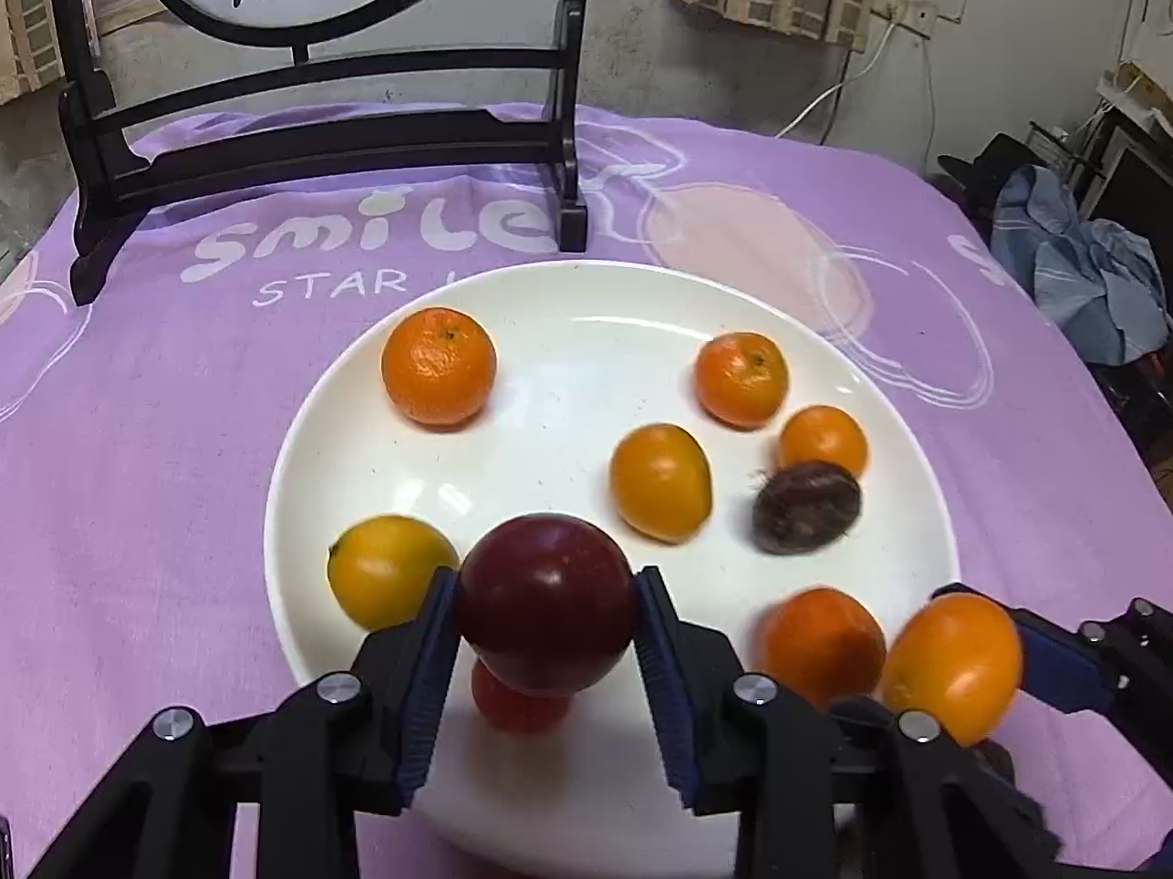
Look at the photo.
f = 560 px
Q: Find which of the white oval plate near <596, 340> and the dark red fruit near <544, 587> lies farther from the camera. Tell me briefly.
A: The white oval plate, I'd say.
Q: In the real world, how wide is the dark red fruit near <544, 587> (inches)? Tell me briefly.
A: Roughly 1.4 in.
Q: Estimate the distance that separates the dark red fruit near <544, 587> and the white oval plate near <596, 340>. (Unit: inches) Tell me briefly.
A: Around 7.0 in, point to point.
